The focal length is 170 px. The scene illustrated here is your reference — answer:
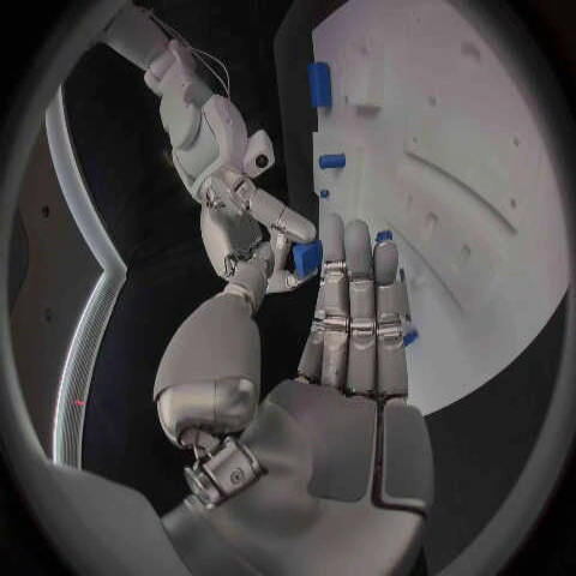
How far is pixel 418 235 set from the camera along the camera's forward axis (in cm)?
12.2

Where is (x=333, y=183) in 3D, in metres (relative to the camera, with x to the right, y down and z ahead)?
(0.070, -0.143, 0.250)

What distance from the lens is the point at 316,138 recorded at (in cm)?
26.0

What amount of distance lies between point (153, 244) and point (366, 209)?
1892 millimetres

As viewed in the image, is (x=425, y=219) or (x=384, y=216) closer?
(x=425, y=219)

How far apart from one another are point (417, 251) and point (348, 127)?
16.1cm

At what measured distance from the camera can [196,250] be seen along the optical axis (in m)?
1.246

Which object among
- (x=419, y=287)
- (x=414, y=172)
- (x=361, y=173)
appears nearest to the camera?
(x=414, y=172)

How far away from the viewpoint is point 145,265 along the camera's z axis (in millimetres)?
1271

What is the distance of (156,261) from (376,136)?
72.06 inches

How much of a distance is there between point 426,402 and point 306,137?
1.567 ft

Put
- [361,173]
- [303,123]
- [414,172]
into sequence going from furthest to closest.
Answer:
[303,123]
[361,173]
[414,172]

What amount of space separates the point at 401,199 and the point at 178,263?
1.520 m

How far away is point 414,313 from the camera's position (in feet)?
0.511

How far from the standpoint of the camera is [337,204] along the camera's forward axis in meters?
0.260

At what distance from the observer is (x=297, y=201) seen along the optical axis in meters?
0.587

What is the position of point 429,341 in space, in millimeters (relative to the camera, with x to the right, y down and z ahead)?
(150, 47, 137)

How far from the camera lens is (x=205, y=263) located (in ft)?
3.672

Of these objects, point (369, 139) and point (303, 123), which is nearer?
point (369, 139)

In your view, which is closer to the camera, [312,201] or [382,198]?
[382,198]

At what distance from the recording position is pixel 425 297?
5.32 inches

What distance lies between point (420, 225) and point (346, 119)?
0.160 m

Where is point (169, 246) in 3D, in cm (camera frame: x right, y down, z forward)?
(-121.7, -33.0, 133.9)
